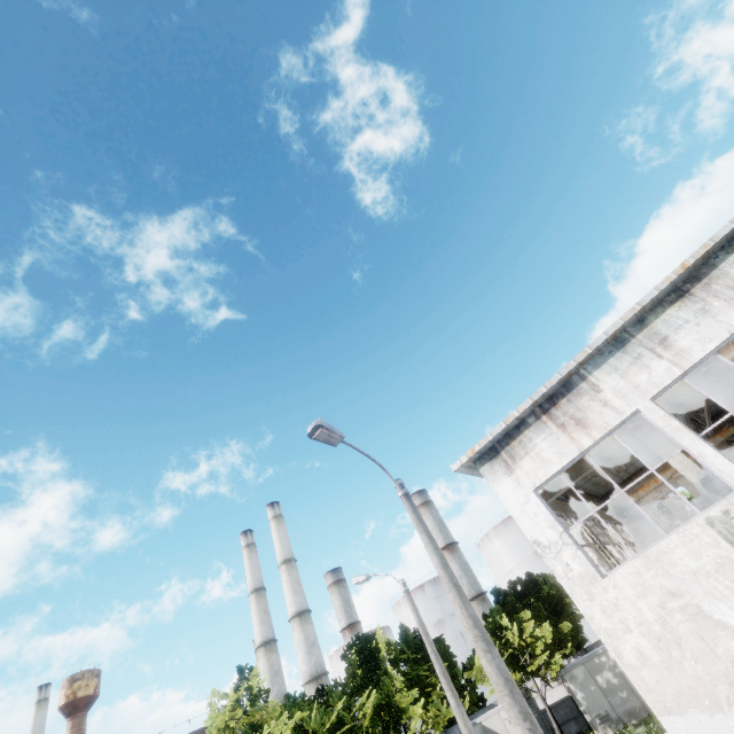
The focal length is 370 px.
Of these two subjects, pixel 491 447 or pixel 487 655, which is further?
pixel 491 447

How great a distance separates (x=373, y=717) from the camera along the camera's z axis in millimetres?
18531

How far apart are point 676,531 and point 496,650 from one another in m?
5.71

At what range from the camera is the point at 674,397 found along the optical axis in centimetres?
1193

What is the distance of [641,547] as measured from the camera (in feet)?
72.5

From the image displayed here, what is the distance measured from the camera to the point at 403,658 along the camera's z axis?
77.7 feet

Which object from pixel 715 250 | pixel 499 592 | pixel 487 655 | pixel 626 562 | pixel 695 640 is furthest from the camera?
pixel 499 592

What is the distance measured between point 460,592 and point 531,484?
5.06 meters

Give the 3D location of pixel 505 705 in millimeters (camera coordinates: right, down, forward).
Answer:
(2355, 5775, 6254)

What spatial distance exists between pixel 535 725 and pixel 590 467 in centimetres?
886

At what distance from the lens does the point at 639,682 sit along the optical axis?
841cm

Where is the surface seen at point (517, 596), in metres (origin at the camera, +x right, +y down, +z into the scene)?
(13.21, 20.15, 32.16)

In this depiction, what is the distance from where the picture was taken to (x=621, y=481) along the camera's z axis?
2439cm

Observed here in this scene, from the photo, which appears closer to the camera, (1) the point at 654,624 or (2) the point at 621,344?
(1) the point at 654,624

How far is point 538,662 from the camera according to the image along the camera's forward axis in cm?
2378

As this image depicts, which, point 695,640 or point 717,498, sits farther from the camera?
point 717,498

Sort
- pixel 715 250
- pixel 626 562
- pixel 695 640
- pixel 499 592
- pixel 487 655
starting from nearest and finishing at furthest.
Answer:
pixel 487 655
pixel 695 640
pixel 626 562
pixel 715 250
pixel 499 592

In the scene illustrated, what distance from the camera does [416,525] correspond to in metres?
8.48

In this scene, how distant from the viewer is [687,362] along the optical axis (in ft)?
31.8

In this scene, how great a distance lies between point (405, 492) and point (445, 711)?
2308 cm

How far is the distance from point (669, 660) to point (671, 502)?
29.1 metres

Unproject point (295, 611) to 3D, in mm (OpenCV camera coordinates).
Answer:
(-8295, 28335, 42469)

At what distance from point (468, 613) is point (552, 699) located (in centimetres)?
3032
